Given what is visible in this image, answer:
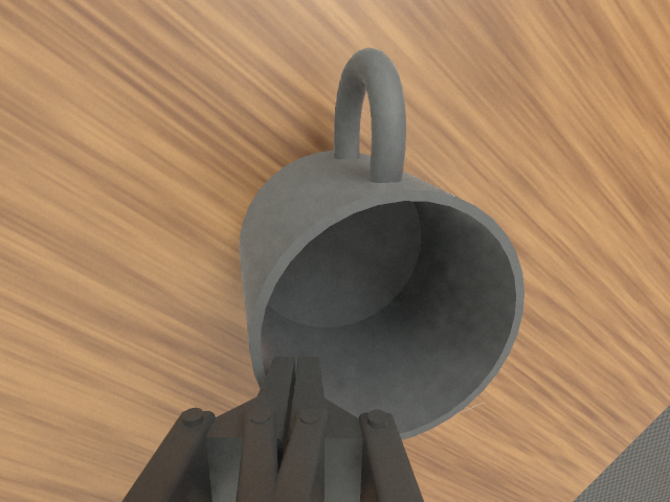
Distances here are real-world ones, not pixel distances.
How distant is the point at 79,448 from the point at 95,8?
0.190 metres

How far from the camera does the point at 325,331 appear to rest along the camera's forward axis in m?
0.206

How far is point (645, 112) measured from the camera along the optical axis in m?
0.215

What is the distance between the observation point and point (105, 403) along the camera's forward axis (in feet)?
0.657

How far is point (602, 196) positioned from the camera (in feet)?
0.744

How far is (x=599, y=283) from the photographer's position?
24.8 cm

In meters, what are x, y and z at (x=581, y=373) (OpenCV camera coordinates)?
(0.155, 0.077, 0.272)

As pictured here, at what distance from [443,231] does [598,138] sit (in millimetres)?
104

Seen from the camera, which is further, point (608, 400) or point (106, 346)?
point (608, 400)

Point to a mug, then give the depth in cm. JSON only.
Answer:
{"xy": [379, 271], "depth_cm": 20.6}

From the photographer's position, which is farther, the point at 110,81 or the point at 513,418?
the point at 513,418

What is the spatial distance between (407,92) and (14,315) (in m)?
0.187

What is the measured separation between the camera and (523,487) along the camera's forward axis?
0.299 metres

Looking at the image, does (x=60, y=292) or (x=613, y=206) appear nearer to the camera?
(x=60, y=292)

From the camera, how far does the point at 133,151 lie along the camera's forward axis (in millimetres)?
166

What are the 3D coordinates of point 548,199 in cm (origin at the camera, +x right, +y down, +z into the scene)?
(10.8, -2.6, 21.9)

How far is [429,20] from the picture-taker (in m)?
0.175

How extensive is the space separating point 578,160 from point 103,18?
215 millimetres
